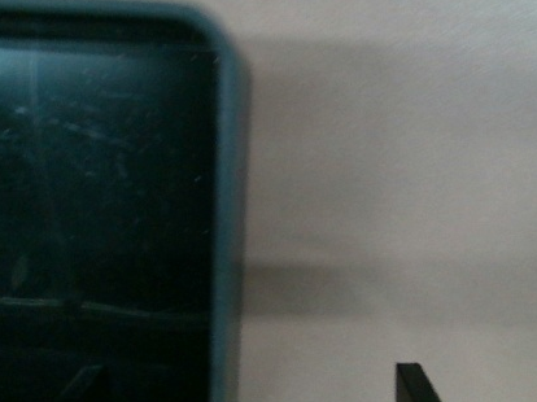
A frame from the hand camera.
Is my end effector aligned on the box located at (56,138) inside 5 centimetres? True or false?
False.
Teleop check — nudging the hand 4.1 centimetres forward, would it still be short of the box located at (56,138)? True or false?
True.
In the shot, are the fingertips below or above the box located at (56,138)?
Below.
